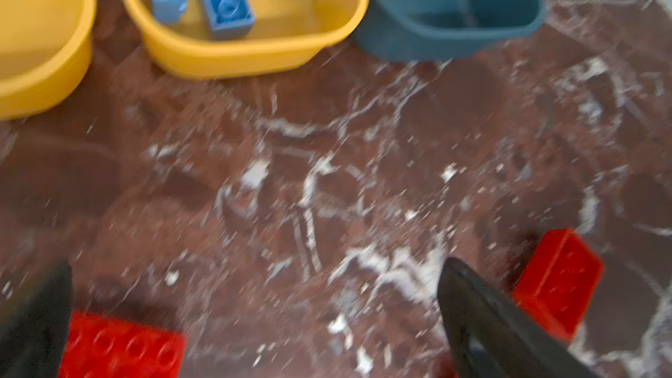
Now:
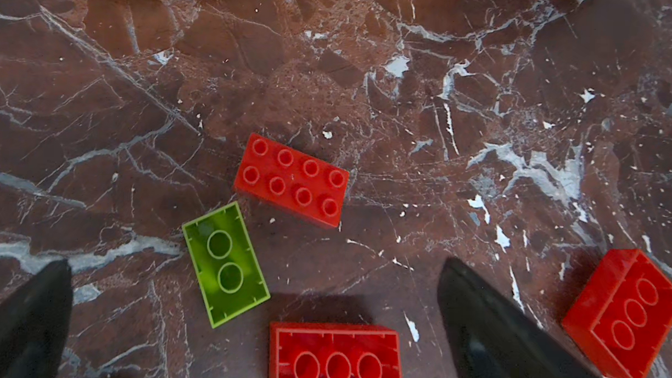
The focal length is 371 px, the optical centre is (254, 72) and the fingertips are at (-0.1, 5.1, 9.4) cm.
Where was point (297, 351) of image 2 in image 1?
out of view
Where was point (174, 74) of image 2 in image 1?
out of view
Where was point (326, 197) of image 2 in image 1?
out of view
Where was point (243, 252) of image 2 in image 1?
out of view
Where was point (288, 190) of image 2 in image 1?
out of view
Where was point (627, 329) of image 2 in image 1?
out of view
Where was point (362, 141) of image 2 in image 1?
[213, 277]
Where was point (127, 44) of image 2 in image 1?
out of view
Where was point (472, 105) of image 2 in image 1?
[335, 206]
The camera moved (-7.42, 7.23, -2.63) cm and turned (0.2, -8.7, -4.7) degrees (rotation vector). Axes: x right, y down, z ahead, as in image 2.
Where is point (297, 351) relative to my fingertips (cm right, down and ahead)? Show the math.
Match in image 1: out of view, so can't triangulate
Estimated depth ≈ 18.5 cm
Right of the camera ≈ 2.2 cm
Down from the camera ≈ 13.1 cm
From the fingertips = (right, down, depth) − fingertips = (2.2, 13.1, 18.5) − (-0.1, 5.1, 9.4) = (2.3, 8.0, 9.1) cm
Between the fingers? no
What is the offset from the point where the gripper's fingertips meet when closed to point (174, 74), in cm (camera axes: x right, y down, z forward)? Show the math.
Match in image 1: out of view, so can't triangulate
Estimated depth ≈ 25.3 cm
Right of the camera = (x − centre x) × depth / focal length = (174 − 254) × 25.3 / 371 = -5.5 cm
Down from the camera = (y − centre y) × depth / focal length = (74 − 72) × 25.3 / 371 = 0.1 cm
From the fingertips = (right, down, depth) − fingertips = (-5.5, 0.1, 25.3) − (-0.1, 5.1, 9.4) = (-5.4, -5.0, 15.9) cm
Between the fingers? no
